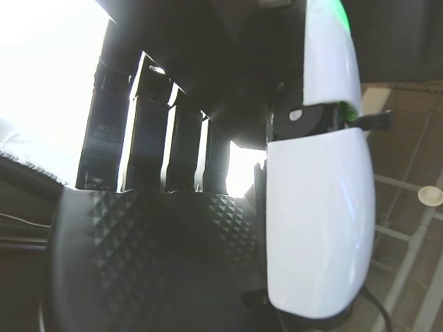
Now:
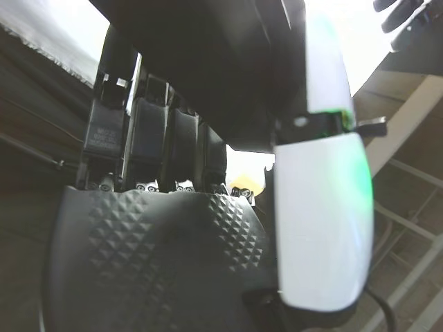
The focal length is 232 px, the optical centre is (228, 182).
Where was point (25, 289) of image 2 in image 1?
out of view
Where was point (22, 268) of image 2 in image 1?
out of view
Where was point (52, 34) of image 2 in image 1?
out of view
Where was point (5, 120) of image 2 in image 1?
out of view
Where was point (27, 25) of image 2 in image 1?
out of view
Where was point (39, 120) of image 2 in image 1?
out of view
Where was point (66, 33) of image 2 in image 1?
out of view
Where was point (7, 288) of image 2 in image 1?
out of view
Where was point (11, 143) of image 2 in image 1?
out of view
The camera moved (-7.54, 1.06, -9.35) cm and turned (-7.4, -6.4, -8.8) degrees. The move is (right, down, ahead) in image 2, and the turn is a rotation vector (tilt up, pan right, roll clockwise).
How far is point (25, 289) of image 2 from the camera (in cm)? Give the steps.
In image 1: out of view, so can't triangulate
Estimated depth ≈ 42.4 cm
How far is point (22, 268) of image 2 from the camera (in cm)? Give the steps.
In image 1: out of view, so can't triangulate
Estimated depth ≈ 43.4 cm
